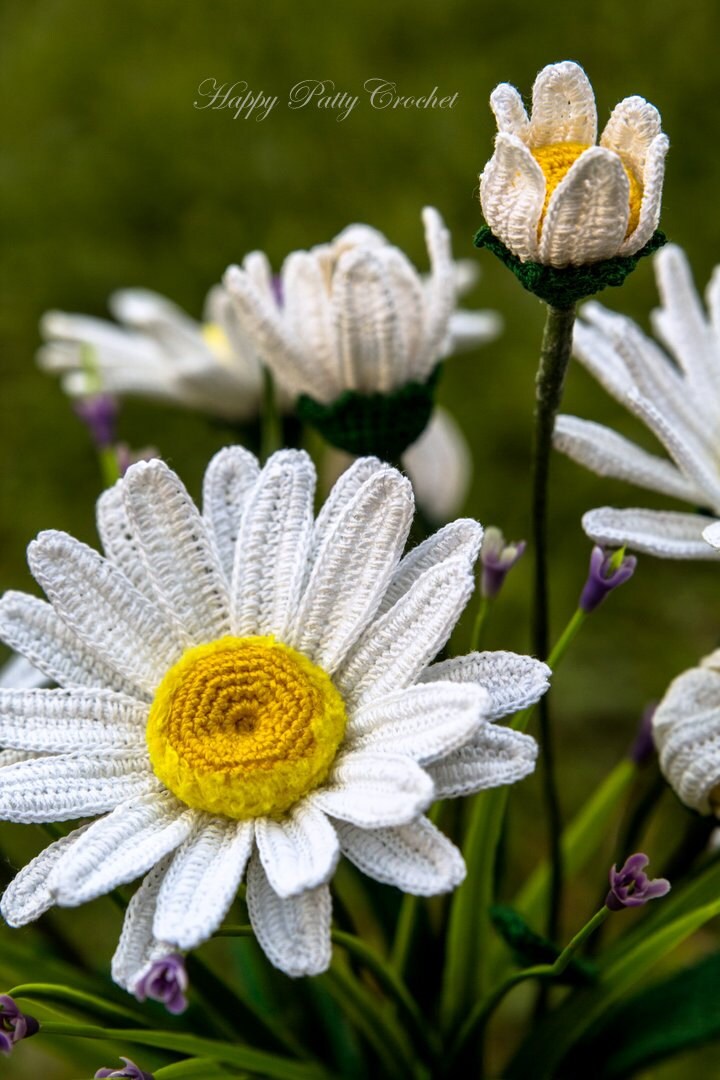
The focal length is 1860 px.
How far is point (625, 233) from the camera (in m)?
0.315
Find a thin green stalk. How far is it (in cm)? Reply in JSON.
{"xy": [541, 585], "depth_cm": 36.6}
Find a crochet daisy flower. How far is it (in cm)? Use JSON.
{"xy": [358, 333], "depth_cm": 39.5}
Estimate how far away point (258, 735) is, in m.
0.328
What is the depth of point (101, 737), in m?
0.331
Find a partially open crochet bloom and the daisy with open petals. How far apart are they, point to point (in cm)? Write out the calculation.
Partially open crochet bloom: at (157, 354), depth ≈ 53.5 cm
Daisy with open petals: at (571, 173), depth ≈ 30.7 cm
Gap in the image plane ≈ 9.3 cm
Depth gap = 53.5 - 30.7 = 22.8 cm
Total distance = sqrt(gap in the image plane^2 + depth gap^2) = sqrt(9.3^2 + 22.8^2) = 24.6 cm
